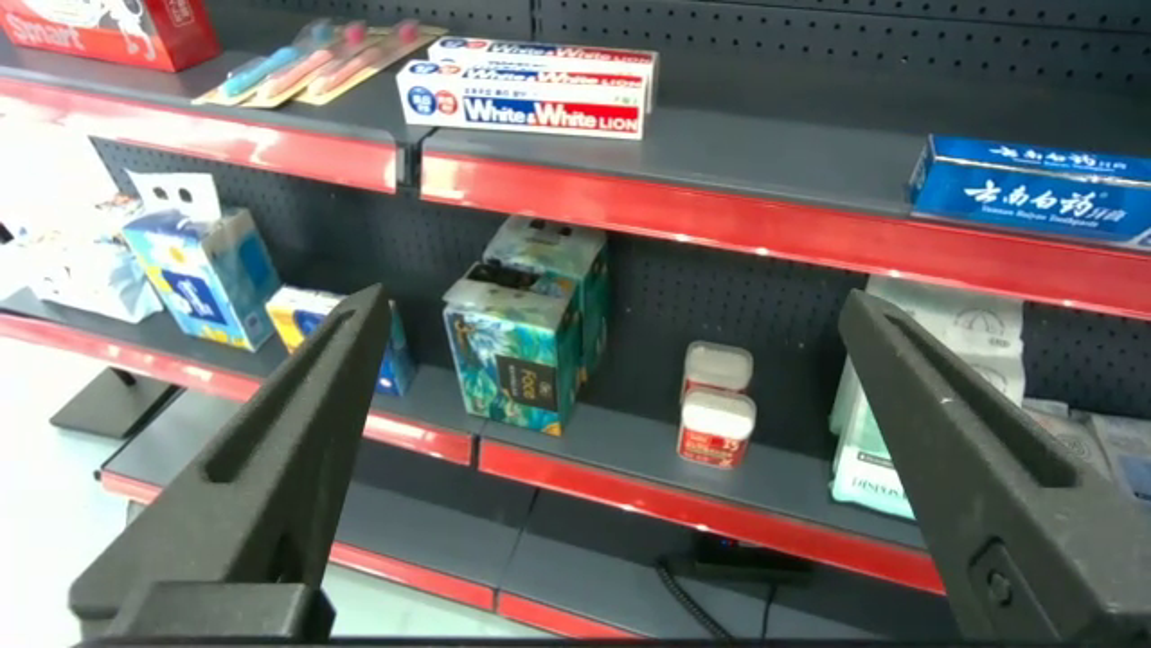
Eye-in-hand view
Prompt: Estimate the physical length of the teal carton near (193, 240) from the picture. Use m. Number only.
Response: 0.246

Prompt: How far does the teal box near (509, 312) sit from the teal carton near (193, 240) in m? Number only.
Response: 0.408

